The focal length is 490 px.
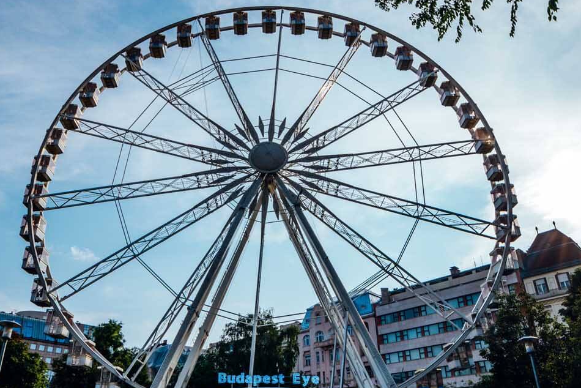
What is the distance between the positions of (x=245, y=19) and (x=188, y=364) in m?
19.1

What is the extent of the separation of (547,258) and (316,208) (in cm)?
4513

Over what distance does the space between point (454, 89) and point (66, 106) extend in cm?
2145

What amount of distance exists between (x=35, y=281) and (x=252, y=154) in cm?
1315

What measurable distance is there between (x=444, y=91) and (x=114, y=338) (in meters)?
38.7

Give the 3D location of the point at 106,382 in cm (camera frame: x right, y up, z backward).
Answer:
(-973, -998, -2504)

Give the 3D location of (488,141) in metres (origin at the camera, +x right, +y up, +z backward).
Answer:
(10.73, 2.79, -27.46)

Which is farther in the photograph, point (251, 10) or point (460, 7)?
point (251, 10)

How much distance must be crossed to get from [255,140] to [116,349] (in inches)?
1239

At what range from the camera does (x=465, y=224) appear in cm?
2604

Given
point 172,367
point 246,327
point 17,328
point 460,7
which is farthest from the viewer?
point 246,327

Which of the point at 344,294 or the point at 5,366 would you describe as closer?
the point at 344,294

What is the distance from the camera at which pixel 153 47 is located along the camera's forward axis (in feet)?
89.4

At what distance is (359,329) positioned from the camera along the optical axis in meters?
24.6

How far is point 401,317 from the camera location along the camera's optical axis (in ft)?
211

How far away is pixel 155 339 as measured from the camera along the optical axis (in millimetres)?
23564

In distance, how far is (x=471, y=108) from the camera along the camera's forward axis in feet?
92.5

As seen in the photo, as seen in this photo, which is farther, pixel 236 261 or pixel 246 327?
pixel 246 327

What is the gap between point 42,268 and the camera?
2467 cm

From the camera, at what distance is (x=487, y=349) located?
34.1 metres

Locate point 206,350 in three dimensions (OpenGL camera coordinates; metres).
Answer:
(-10.83, -20.06, -61.49)

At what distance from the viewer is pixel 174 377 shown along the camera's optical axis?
180 ft

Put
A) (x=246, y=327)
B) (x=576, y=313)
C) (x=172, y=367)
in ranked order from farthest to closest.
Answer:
(x=246, y=327)
(x=576, y=313)
(x=172, y=367)
